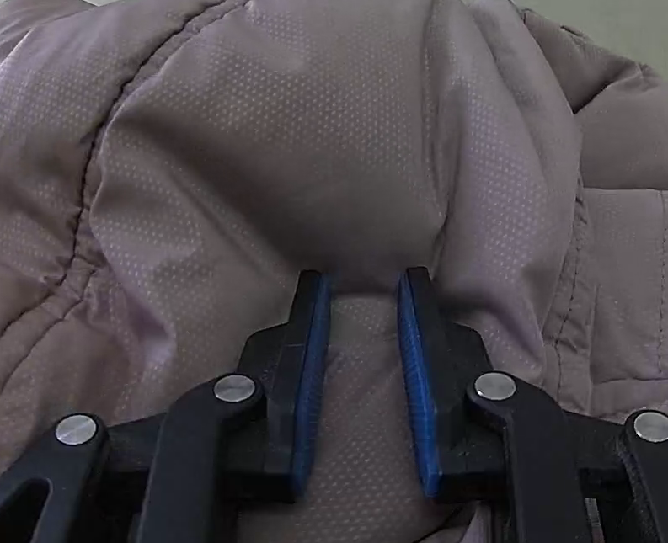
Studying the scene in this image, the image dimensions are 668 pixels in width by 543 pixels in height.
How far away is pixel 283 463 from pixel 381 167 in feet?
0.21

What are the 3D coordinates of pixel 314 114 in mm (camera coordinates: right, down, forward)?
(-4, -32, 104)

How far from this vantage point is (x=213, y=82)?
0.335ft

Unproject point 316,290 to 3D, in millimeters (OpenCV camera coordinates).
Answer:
(-4, 4, 108)

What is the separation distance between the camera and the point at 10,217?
110 mm

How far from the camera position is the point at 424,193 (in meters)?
0.11

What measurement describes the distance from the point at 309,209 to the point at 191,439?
2.17 inches

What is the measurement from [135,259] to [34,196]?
3.5 cm

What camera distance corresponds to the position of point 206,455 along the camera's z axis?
6.9 cm

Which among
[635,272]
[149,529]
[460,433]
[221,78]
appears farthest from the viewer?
[635,272]

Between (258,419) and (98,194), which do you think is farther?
(98,194)

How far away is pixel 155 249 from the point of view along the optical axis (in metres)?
0.10

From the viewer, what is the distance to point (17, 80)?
0.364 ft

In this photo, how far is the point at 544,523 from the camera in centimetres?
5.7

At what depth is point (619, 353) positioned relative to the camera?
0.13 m

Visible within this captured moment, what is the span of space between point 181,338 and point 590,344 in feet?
0.34

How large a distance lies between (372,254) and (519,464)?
58 millimetres

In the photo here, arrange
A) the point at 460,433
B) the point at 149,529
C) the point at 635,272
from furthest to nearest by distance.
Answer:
the point at 635,272, the point at 460,433, the point at 149,529

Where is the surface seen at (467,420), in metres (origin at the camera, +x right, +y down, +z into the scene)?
(0.021, 0.025, 0.081)

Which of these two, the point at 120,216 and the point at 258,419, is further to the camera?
the point at 120,216

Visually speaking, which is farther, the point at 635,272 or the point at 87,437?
the point at 635,272

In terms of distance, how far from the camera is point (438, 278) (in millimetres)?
113

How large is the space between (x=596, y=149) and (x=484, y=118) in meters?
0.08
